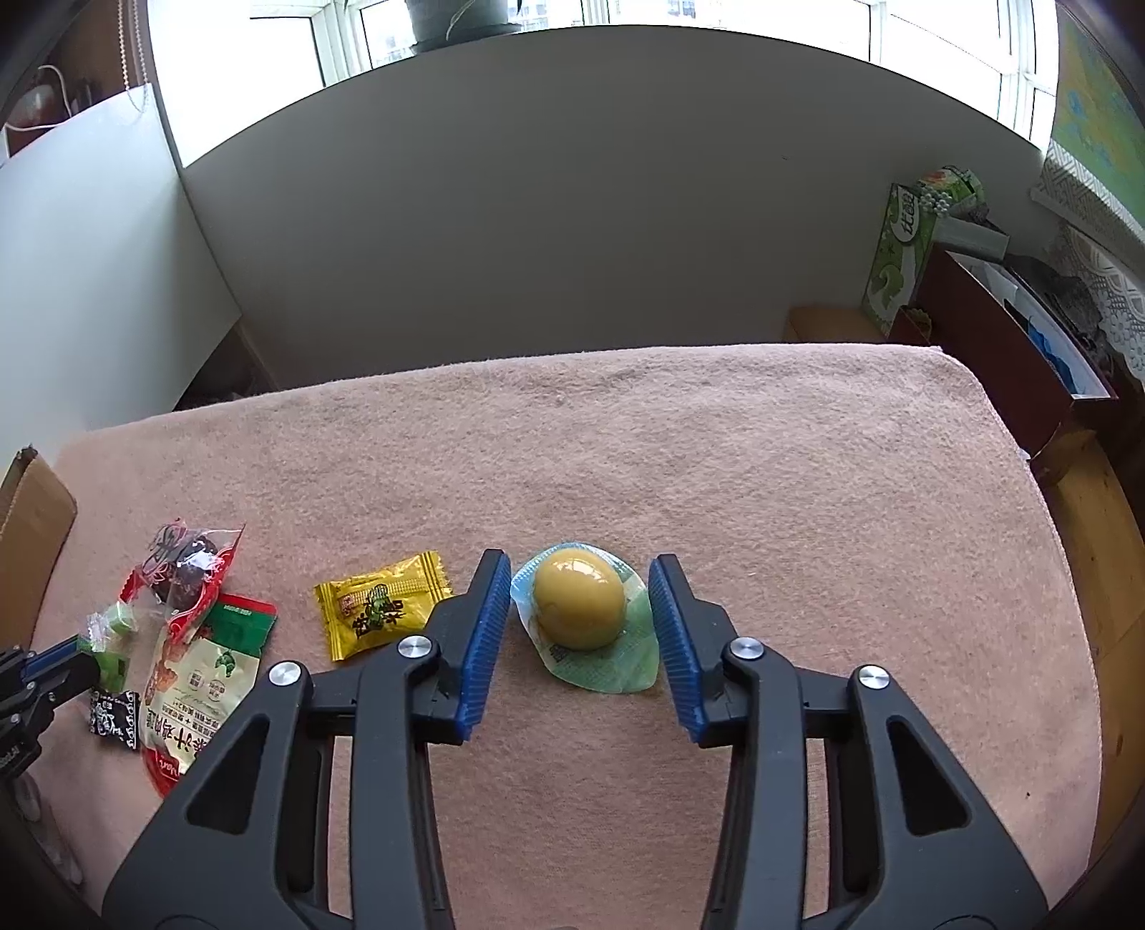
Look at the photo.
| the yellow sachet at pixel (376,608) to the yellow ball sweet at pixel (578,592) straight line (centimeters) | 7 |
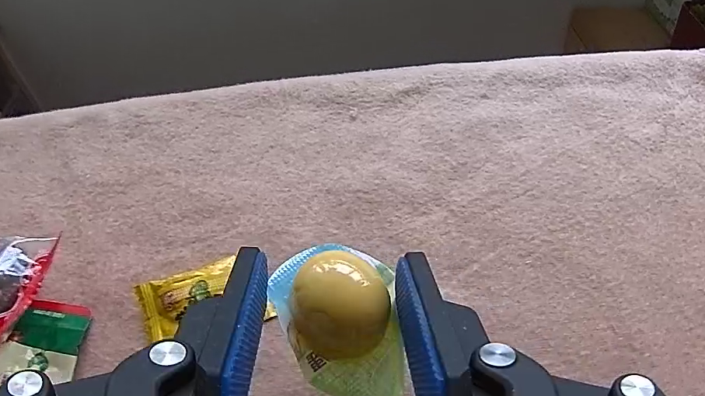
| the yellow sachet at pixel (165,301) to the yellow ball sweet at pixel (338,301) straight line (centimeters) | 8 |
